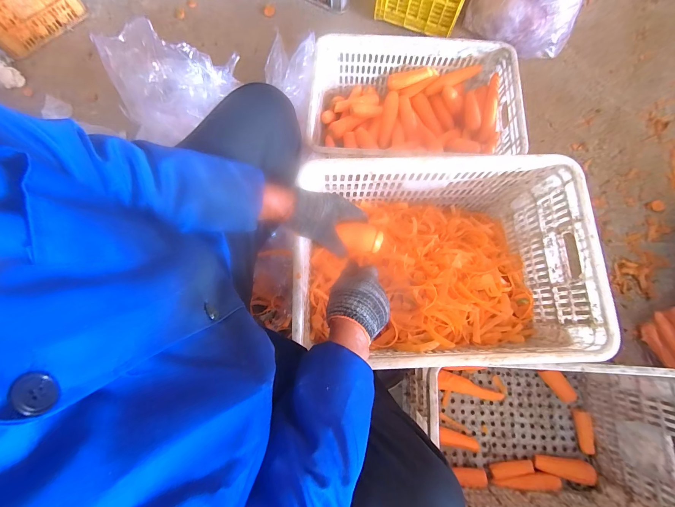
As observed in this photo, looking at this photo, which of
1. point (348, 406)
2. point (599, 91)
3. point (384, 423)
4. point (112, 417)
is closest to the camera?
point (112, 417)

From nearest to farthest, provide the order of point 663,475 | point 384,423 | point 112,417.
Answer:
point 112,417 → point 384,423 → point 663,475

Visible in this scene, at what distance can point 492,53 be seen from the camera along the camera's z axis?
30.25 inches

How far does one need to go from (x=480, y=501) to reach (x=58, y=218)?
94.4cm

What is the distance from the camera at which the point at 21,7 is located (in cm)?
98.8

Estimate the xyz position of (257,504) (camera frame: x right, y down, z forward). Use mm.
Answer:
(-71, 221, 249)

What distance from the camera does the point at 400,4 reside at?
1.033m

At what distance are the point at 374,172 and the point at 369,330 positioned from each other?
1.201 ft

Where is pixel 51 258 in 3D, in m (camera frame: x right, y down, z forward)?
(-0.181, 0.003, 0.179)

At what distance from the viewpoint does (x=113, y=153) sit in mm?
311

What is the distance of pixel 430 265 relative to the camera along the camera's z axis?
69.8cm

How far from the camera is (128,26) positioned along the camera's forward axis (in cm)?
60.2

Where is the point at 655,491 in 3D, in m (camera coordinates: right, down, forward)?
(0.702, 0.524, 0.626)

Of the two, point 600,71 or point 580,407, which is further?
point 600,71

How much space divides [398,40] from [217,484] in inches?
37.30

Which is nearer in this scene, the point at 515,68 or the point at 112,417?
the point at 112,417

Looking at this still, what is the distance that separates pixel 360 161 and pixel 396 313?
1.130 feet

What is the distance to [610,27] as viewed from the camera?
44.29 inches

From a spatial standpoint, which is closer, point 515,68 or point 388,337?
point 388,337

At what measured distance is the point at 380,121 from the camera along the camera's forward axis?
0.865 meters

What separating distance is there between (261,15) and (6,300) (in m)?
1.392

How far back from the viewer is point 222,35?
1098 mm

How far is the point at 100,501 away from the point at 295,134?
1.569ft
